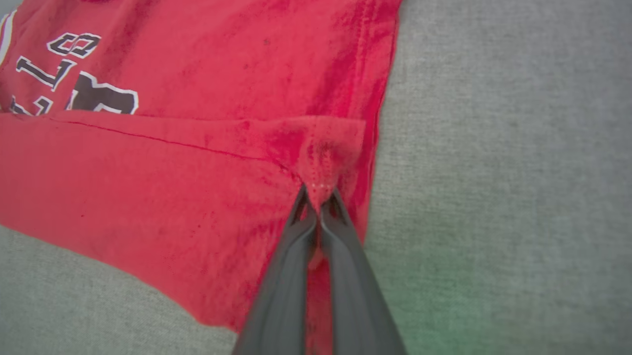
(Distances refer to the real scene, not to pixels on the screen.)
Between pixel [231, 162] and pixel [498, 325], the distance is 13cm.
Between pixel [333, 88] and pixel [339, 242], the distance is 8cm.
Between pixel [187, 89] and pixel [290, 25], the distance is 7cm.
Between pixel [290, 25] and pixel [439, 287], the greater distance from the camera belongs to pixel [290, 25].
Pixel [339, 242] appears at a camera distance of 7cm.
